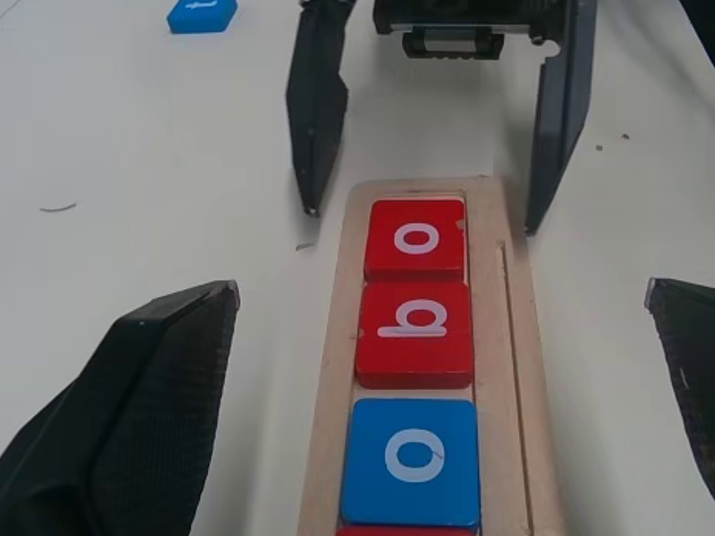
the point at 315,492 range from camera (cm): 14.1
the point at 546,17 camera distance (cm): 19.1
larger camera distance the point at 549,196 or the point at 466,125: point at 466,125
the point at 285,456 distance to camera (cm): 16.3
